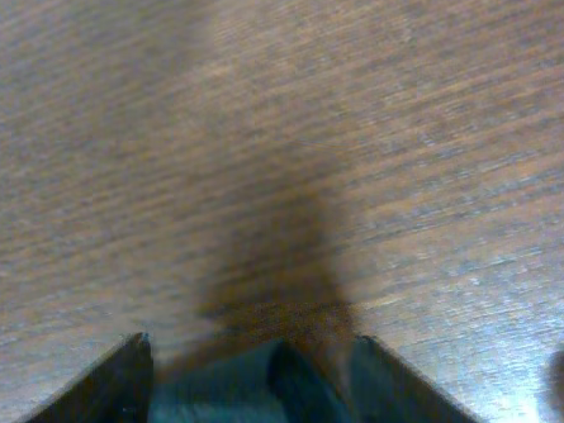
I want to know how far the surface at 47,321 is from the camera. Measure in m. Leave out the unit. 0.12
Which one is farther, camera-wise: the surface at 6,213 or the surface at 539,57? surface at 6,213
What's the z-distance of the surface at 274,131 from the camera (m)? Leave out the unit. 0.11
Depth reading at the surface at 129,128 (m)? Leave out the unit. 0.11
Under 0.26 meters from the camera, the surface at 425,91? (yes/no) yes
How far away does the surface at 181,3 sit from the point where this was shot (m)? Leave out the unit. 0.11
